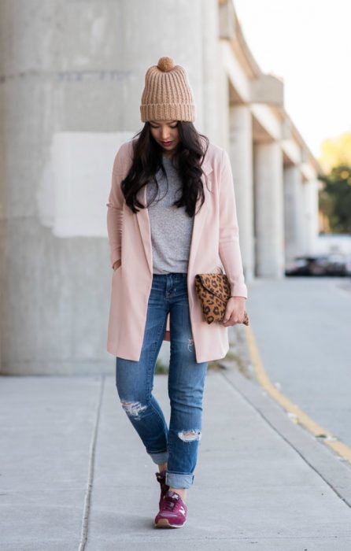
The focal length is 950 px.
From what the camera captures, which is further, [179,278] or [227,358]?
[227,358]

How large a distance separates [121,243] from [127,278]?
228 mm

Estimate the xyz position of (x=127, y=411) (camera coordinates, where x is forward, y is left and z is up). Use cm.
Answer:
(431, 22, -61)

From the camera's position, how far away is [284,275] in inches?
2077

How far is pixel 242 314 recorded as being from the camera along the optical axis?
4281mm

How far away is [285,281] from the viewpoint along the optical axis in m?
39.0

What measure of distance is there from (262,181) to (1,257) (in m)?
37.8

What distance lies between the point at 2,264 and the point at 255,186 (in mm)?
39276

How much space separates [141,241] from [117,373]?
60 cm

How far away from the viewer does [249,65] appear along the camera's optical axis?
3456 centimetres

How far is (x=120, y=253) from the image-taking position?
4449mm

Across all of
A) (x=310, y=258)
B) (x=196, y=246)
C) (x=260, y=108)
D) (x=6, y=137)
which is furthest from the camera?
(x=310, y=258)

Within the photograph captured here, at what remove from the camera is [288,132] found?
156 feet

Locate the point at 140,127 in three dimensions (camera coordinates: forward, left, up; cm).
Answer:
(983, 36, 152)

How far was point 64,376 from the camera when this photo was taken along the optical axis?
9609 millimetres

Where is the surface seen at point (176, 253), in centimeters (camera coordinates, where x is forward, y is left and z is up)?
(426, -1, 10)

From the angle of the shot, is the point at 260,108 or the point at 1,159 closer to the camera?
the point at 1,159

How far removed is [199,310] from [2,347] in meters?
5.91

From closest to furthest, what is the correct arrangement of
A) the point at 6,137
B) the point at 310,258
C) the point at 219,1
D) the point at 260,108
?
the point at 6,137 < the point at 219,1 < the point at 260,108 < the point at 310,258

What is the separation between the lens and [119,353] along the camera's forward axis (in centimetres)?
421

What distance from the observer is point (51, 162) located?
9.61m

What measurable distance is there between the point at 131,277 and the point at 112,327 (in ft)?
0.84

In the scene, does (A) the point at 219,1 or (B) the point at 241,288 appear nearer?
(B) the point at 241,288
